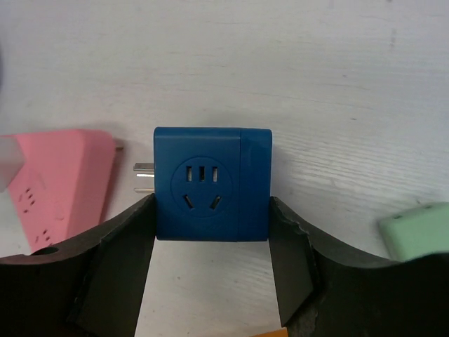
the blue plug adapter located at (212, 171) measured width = 57 millimetres
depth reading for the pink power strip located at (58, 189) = 219 millimetres
